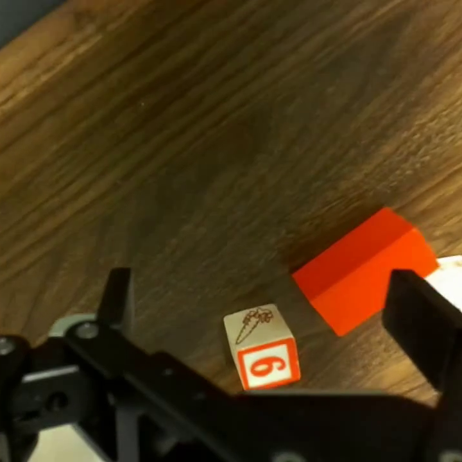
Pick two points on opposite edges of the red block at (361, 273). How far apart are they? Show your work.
True span ≈ 5.9 cm
Endpoints: (314, 308), (418, 232)
Span in pixels = √((418 - 314)² + (308 - 232)²) = 129 px
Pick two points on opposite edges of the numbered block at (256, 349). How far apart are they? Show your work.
True span ≈ 3.2 cm
Endpoints: (233, 356), (294, 338)
Span in pixels = √((294 - 233)² + (356 - 338)²) = 64 px
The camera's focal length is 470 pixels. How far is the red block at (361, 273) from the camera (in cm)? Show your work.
Distance = focal length × true span / span in pixels = 470 × 5.9 / 129 = 21.5 cm
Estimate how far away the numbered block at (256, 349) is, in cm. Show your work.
Distance = focal length × true span / span in pixels = 470 × 3.2 / 64 = 23.5 cm
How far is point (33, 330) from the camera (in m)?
0.252
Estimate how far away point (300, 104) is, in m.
0.215
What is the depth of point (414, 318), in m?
0.141
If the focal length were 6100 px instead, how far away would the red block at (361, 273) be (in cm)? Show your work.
Distance = focal length × true span / span in pixels = 6100 × 5.9 / 129 = 279.0 cm
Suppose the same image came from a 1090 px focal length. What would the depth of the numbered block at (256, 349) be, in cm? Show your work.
Distance = focal length × true span / span in pixels = 1090 × 3.2 / 64 = 54.5 cm
